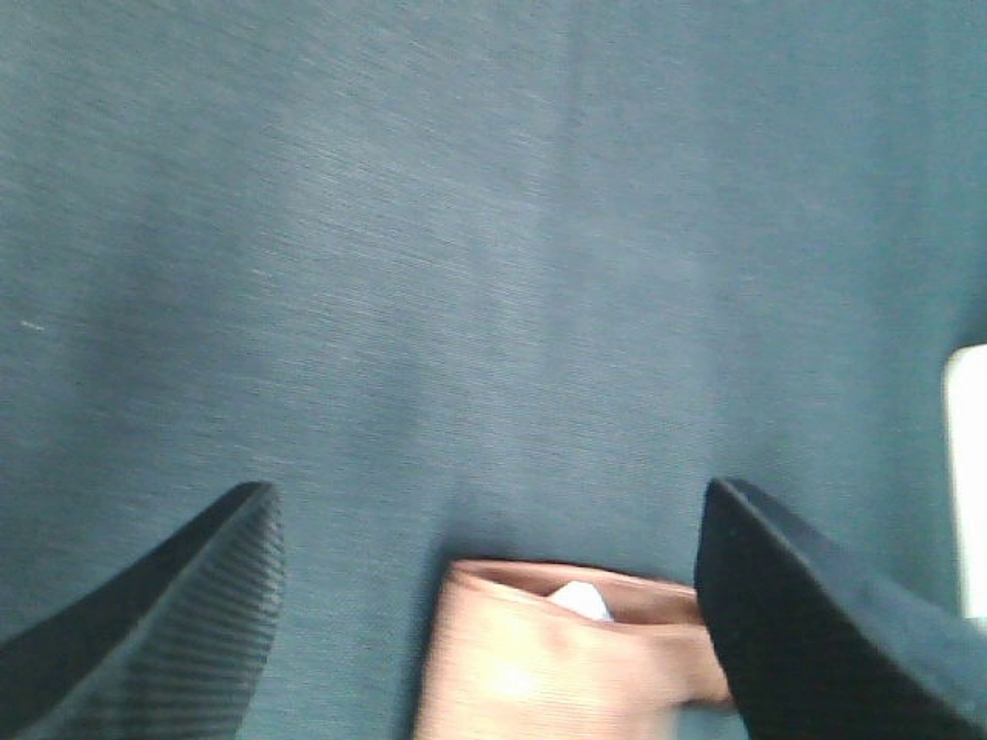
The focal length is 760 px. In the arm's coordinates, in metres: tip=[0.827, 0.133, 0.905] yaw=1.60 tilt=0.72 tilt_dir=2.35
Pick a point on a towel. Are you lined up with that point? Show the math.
Towel: pixel (582, 600)
Where the gripper would land if it went straight down: (211, 468)
Error right in the image: about 0.143 m
Error up in the image: about -0.056 m
Image right, in the arm's axes = (cos(yaw), sin(yaw)) = (cos(1.60), sin(1.60)) = (-0.029, 1.000)
Image up, in the arm's axes = (-sin(yaw), cos(yaw)) = (-1.000, -0.029)
Move = error right * image right + error up * image up = 0.143 * (-0.029, 1.000) + (-0.056) * (-1.000, -0.029) = (0.052, 0.145) m
Goal = tip + move = (0.827, 0.133) + (0.052, 0.145) = (0.879, 0.278) m
Distance to move = sqrt(0.052^2 + 0.145^2) = 0.154 m
Lined up (within 0.02 m)? 0.154 >= 0.02, so no
